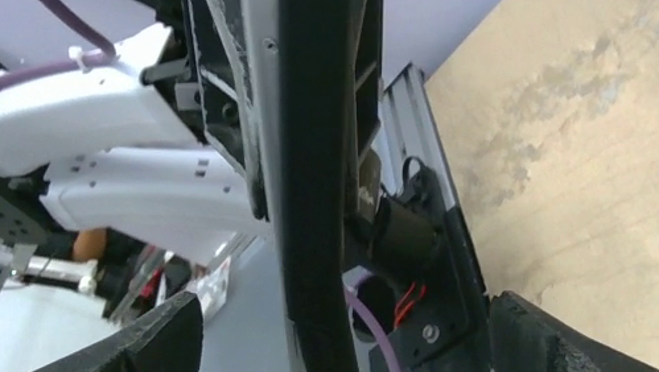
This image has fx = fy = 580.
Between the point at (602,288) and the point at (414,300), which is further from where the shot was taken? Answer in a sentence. The point at (414,300) is further away.
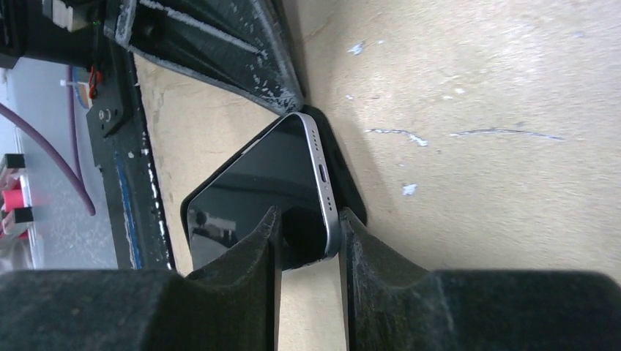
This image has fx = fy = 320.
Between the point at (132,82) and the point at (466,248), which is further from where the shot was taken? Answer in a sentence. The point at (132,82) is further away.
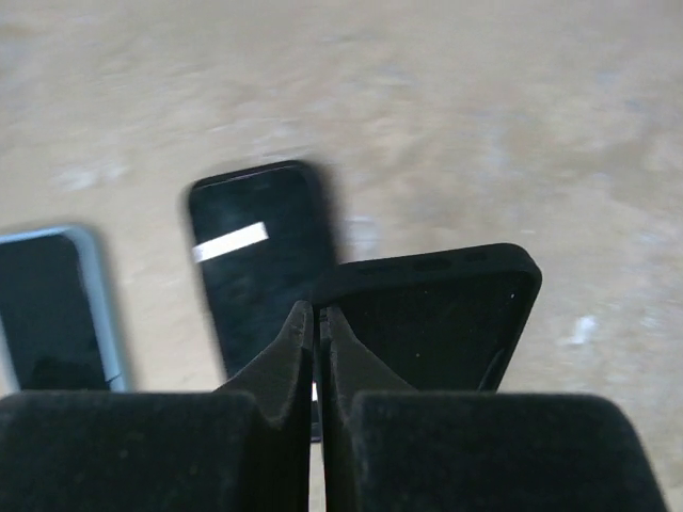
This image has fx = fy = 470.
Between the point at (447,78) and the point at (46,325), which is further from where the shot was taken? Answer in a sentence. The point at (46,325) is further away.
